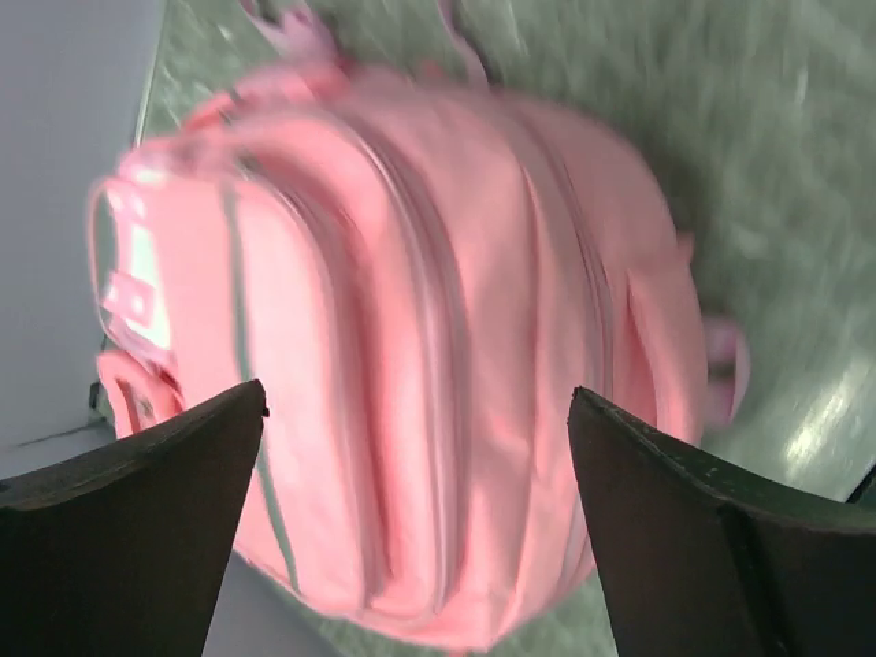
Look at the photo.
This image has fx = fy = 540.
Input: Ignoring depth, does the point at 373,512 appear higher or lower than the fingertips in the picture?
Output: Lower.
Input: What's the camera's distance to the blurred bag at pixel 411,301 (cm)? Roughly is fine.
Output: Roughly 21 cm.
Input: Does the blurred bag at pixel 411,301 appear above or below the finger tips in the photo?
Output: Above.
